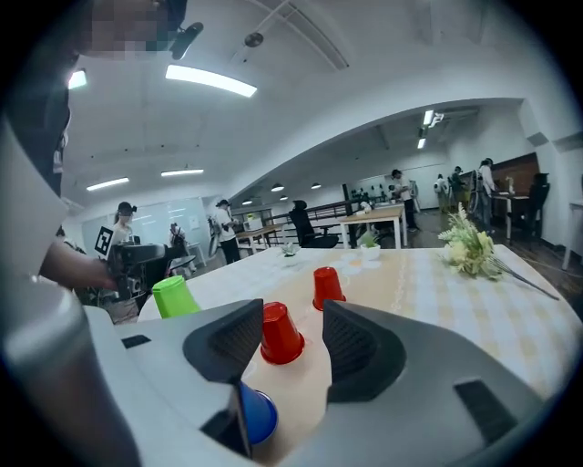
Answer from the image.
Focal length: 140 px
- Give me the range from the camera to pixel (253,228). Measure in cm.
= 306
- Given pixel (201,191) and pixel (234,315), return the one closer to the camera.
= pixel (234,315)
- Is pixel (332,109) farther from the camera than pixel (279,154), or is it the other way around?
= pixel (279,154)
